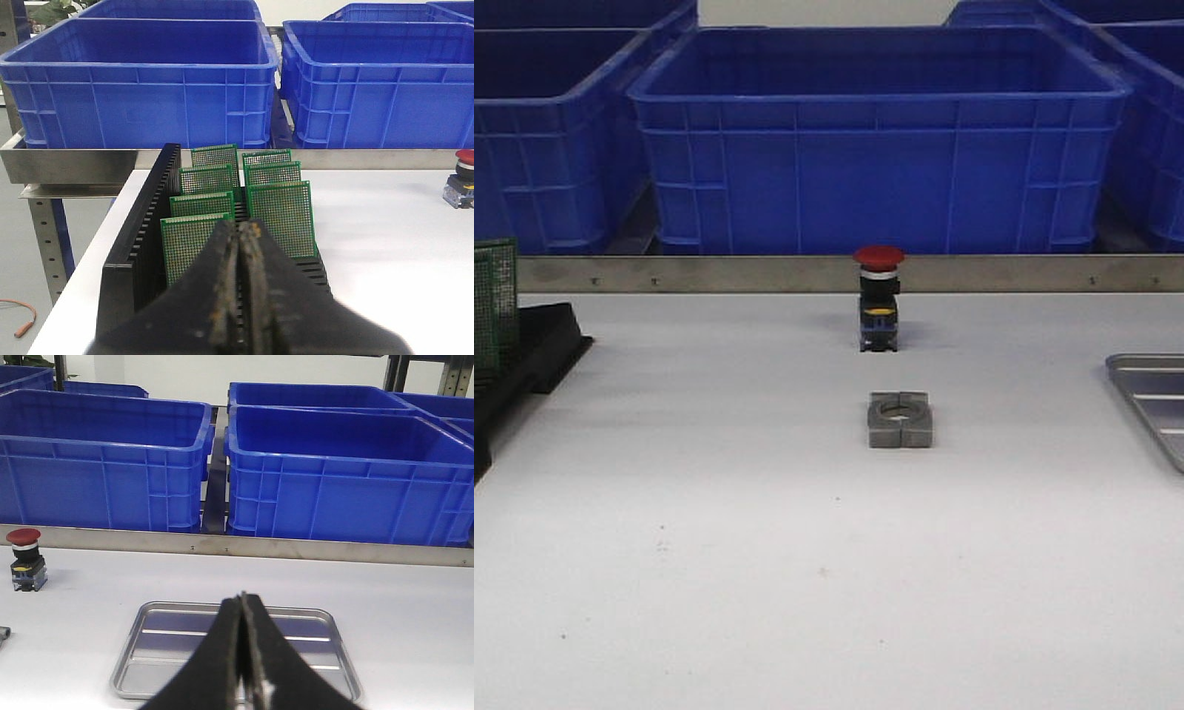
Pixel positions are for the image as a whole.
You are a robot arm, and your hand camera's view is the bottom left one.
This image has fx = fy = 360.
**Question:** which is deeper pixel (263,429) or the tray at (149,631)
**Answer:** pixel (263,429)

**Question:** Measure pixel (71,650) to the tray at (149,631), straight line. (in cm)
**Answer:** 7.9cm

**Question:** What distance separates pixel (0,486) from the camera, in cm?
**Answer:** 54.9cm

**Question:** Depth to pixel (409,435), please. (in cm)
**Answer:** 77.7cm

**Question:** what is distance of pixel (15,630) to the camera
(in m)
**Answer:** 0.399m

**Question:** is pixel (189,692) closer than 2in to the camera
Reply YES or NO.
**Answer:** NO

